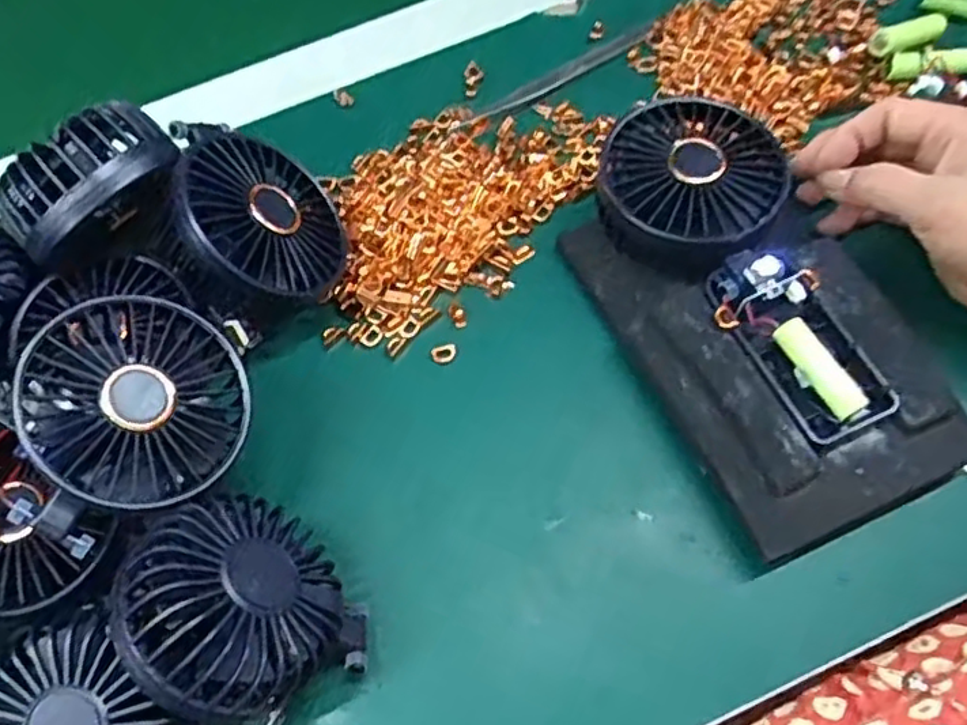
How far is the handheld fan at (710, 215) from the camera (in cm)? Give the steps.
Endpoints: (600, 159), (896, 400)
Real span: about 18.8 cm
Span in pixels = sqrt((896 - 600)^2 + (400 - 159)^2) = 382 px
Focal length: about 790 px
Depth = focal length * real span / span in pixels = 790 * 18.8 / 382 = 38.9 cm
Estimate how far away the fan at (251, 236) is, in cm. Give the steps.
Endpoints: (168, 193), (346, 265)
Real span: about 9.4 cm
Span in pixels = sqrt((346 - 168)^2 + (265 - 193)^2) = 192 px
Depth = focal length * real span / span in pixels = 790 * 9.4 / 192 = 38.7 cm
